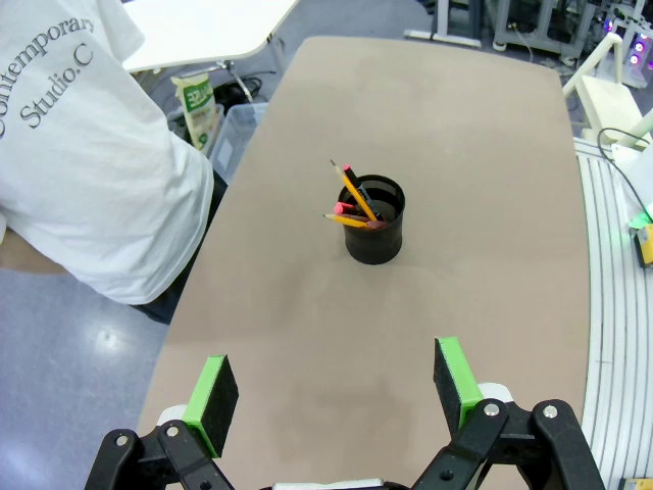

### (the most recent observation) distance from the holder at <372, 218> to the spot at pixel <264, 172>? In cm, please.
25.9

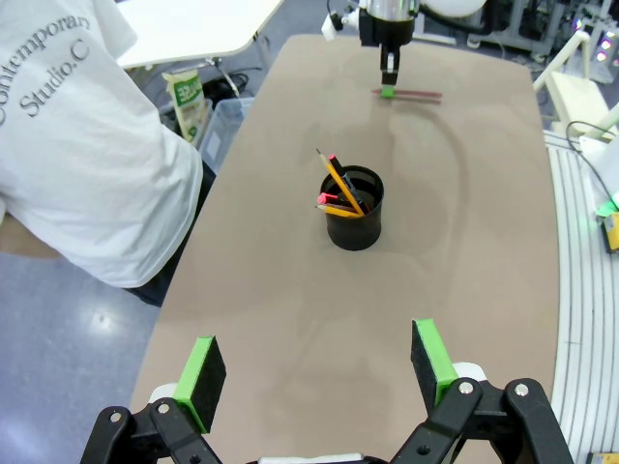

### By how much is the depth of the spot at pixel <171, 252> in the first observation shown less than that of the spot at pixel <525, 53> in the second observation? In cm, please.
126.3

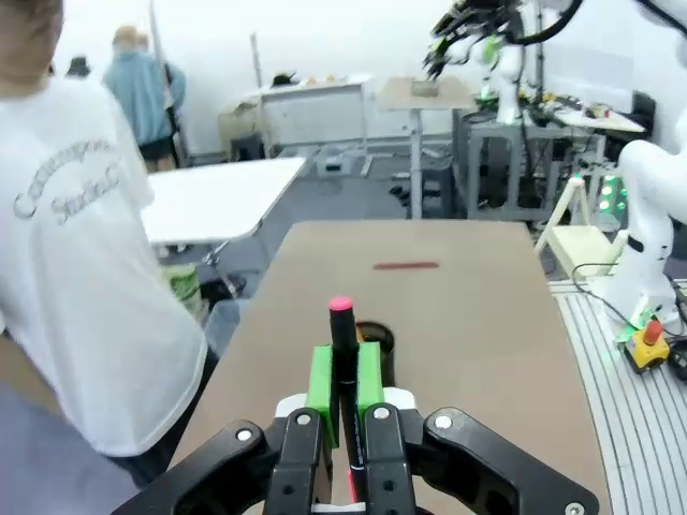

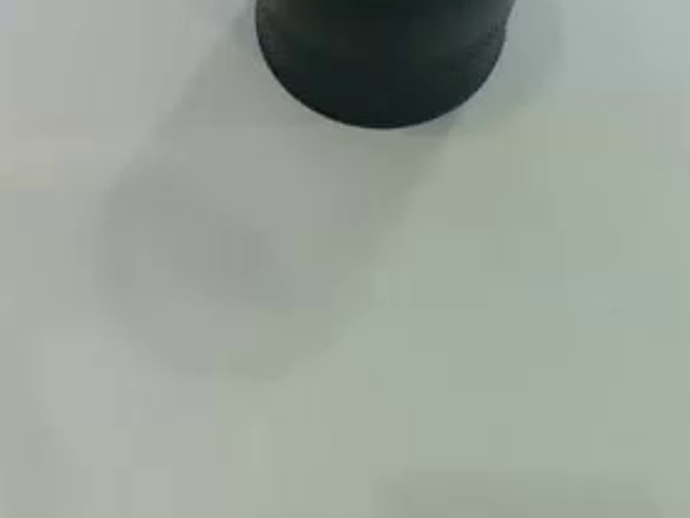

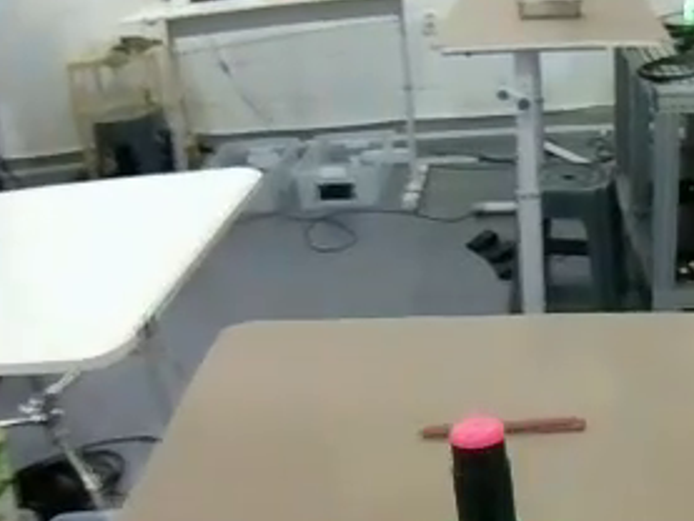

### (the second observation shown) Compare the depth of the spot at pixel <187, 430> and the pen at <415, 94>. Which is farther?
pen at <415, 94>

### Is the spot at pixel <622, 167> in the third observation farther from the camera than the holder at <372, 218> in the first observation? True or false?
True.

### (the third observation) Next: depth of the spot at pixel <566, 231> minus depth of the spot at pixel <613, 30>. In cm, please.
-159.7

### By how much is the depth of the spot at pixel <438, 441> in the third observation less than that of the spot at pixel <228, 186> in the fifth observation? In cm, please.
130.5

